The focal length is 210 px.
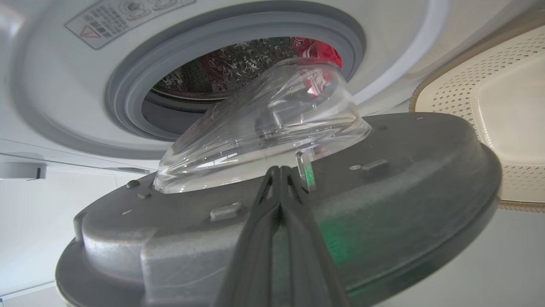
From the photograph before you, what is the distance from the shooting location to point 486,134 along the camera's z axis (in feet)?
1.044

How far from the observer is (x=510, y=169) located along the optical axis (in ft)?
1.002

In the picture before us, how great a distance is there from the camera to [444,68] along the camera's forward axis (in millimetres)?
276
